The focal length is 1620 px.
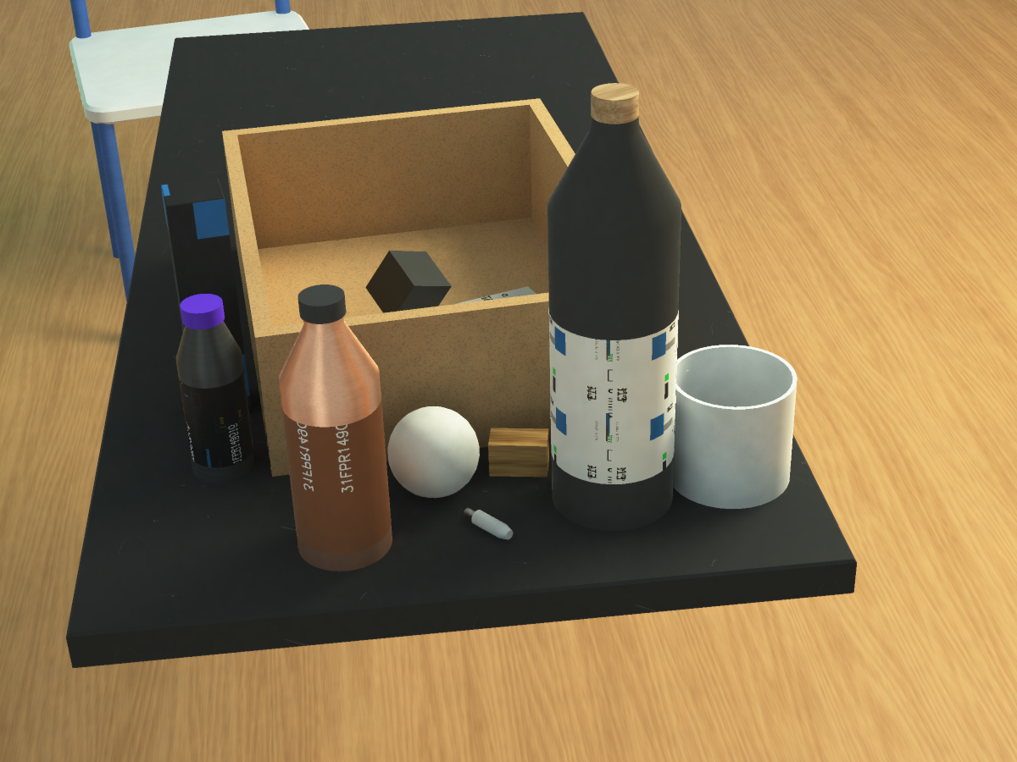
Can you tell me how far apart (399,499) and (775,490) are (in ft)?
0.898

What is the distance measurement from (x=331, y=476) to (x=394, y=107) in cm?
87.1

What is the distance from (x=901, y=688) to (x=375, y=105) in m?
1.014

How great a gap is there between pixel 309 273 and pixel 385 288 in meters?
0.183

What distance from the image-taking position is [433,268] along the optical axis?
1.350m

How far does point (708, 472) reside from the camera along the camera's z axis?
3.796 ft

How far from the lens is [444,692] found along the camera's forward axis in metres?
2.143

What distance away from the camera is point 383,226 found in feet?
5.126

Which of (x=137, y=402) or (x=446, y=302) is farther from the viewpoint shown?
(x=446, y=302)

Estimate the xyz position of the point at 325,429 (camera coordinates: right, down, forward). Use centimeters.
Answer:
(-11.9, 3.2, 105.8)

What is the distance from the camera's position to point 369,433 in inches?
42.28

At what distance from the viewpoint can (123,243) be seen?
286.0 centimetres

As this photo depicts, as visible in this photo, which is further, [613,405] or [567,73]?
[567,73]

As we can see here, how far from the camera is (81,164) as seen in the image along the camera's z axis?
12.135 ft

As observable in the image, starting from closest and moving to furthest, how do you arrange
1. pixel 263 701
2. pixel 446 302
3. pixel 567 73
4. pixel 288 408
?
pixel 288 408 < pixel 446 302 < pixel 567 73 < pixel 263 701

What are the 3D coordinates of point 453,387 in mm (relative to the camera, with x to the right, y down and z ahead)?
(-41, 5, 1213)

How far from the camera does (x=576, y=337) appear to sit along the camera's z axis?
3.538ft
